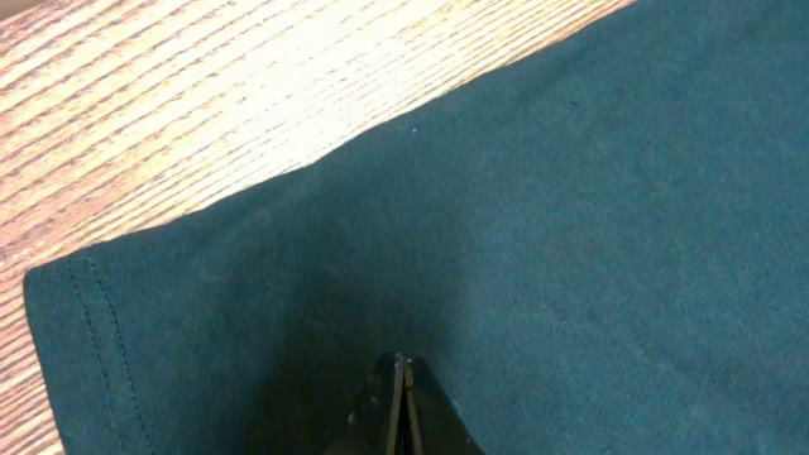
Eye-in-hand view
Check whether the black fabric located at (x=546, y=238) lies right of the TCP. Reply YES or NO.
YES.
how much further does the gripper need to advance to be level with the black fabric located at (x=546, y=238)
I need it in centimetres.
5.0
